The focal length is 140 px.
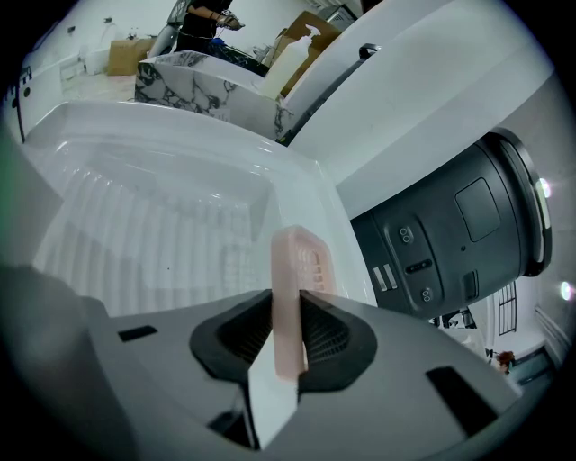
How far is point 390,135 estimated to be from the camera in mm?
155

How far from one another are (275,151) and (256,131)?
0.908ft

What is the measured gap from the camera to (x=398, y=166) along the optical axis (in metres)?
0.209

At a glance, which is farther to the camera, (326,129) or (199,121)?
(326,129)

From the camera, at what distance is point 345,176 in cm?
22.5

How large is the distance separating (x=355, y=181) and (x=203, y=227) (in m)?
0.262

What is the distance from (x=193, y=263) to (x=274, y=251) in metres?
0.092

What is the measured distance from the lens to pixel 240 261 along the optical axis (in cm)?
16.4

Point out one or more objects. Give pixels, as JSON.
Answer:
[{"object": "pink dish", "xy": [301, 260]}]

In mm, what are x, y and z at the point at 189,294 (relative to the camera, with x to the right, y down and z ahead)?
(-98, 70, 111)

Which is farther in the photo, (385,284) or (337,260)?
(385,284)

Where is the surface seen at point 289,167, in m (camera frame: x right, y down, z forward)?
(0.004, -0.094, 0.210)

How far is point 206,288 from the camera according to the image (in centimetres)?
12.6

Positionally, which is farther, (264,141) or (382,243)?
(382,243)

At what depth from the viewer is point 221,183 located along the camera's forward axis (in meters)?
0.162

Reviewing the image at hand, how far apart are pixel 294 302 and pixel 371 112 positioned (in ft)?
0.999

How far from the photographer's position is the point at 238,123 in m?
0.344

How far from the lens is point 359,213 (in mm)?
402
